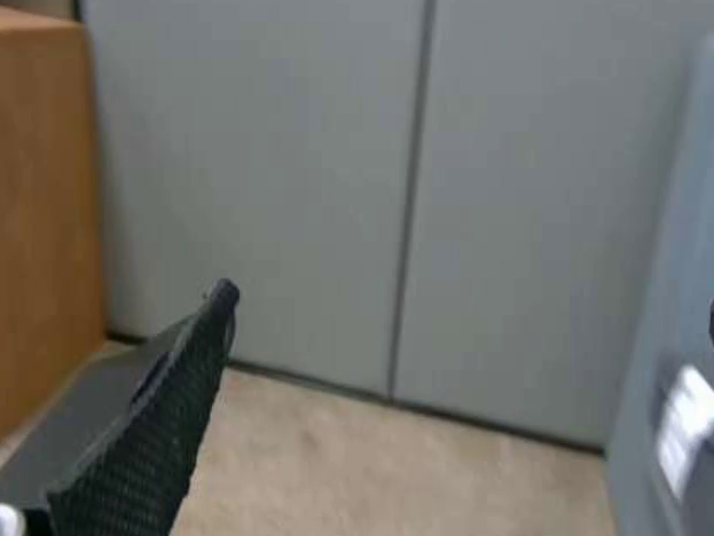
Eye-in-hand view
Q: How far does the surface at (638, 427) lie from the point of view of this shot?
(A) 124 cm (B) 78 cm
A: B
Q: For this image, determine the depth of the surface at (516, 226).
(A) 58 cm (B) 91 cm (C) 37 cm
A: B
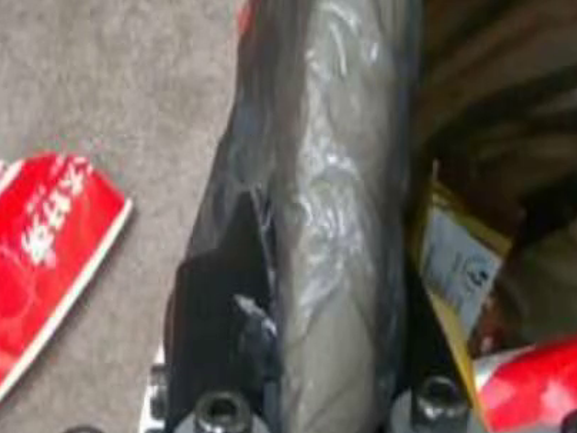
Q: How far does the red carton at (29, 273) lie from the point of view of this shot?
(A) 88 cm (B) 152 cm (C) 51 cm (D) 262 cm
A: C
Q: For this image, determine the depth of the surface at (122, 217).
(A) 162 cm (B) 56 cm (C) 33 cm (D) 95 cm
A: B
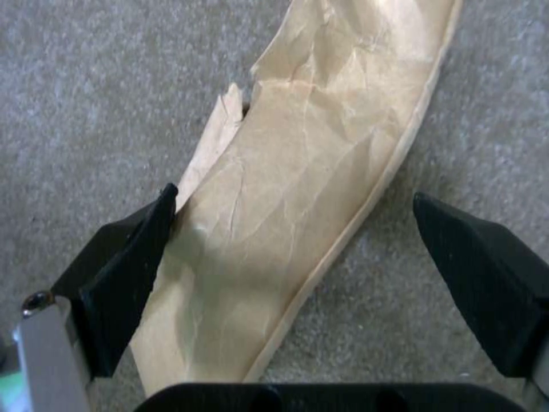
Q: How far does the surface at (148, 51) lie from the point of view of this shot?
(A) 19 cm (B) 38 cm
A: A
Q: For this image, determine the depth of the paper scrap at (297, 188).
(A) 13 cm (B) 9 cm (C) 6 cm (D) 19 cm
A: A
